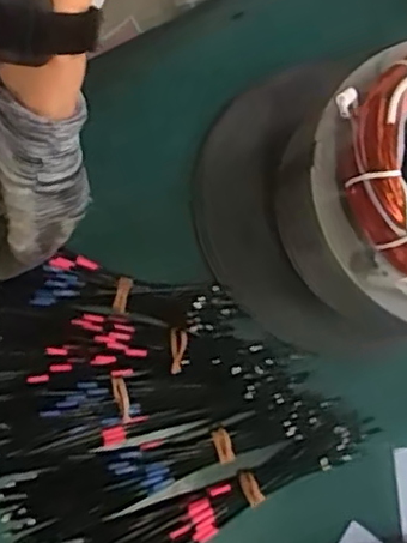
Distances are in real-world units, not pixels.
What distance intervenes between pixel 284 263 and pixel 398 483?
6.10 inches

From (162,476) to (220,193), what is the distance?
0.180 meters

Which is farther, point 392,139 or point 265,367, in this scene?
point 265,367

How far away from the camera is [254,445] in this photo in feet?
1.624

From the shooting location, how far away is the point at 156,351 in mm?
486

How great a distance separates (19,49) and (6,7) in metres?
0.022

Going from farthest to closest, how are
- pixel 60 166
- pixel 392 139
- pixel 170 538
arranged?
pixel 170 538
pixel 60 166
pixel 392 139

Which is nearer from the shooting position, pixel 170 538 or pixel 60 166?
pixel 60 166

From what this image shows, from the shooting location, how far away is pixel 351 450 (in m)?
0.498

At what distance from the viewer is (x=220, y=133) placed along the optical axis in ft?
1.652

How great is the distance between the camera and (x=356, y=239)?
0.383m

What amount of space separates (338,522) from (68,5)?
35.8 centimetres

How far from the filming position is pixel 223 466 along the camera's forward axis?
1.612 feet

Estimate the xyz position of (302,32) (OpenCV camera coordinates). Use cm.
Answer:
(7.2, -17.3, 52.9)

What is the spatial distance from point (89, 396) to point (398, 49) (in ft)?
0.910

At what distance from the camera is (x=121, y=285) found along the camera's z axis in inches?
19.05

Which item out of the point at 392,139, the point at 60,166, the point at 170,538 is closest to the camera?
the point at 392,139

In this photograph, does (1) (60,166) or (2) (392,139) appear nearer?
(2) (392,139)

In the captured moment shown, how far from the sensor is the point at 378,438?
515 mm

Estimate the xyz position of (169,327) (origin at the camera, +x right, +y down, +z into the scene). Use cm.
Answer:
(-2.3, 3.4, 48.7)

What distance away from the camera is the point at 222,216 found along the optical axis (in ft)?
1.632

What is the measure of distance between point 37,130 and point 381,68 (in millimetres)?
181

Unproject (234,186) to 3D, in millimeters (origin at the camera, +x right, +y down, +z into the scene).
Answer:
(20, -58, 498)
